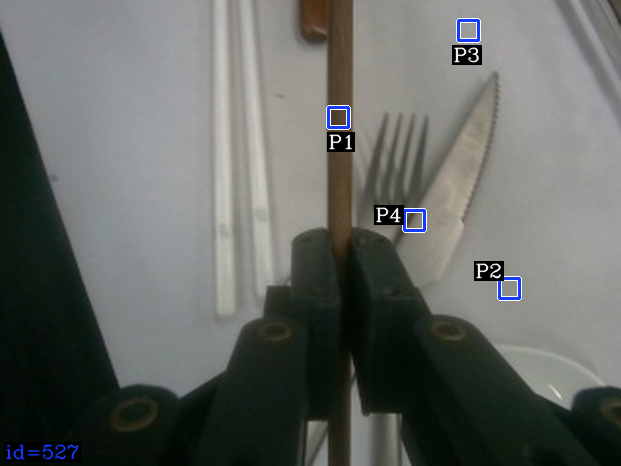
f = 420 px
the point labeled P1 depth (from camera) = 8.6 centimetres.
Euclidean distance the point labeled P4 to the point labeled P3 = 9.7 centimetres.
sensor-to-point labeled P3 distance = 19.6 centimetres.
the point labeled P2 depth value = 18.1 centimetres.
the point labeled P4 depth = 17.2 centimetres.
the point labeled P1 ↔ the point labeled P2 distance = 13.1 centimetres.
